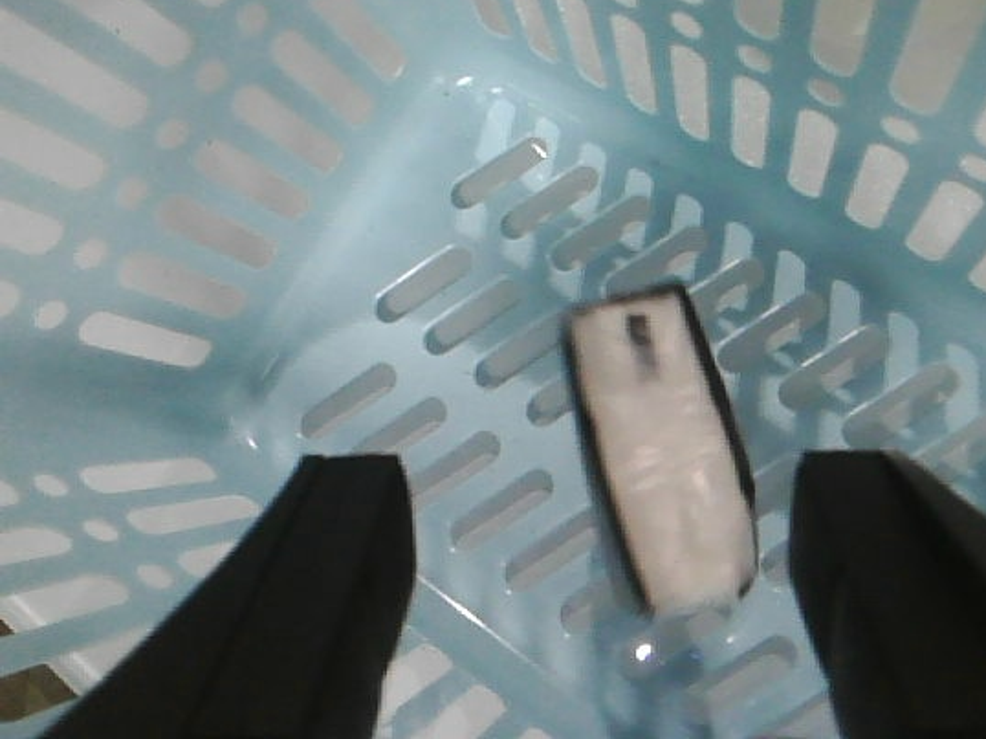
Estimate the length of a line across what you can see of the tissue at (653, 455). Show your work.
Real size ≈ 3.2 cm
Opposite edges: (585, 472), (738, 436)
Size in pixels = √((738 − 585)² + (472 − 436)²) = 157 px
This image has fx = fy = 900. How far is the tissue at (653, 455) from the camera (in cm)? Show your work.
Distance = focal length × real size / size in pixels = 900 × 3.2 / 157 = 18.3 cm
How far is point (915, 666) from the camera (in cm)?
7.9
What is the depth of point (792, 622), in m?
0.269
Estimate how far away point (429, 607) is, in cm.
28.7
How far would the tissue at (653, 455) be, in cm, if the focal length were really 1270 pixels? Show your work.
Distance = focal length × real size / size in pixels = 1270 × 3.2 / 157 = 25.9 cm
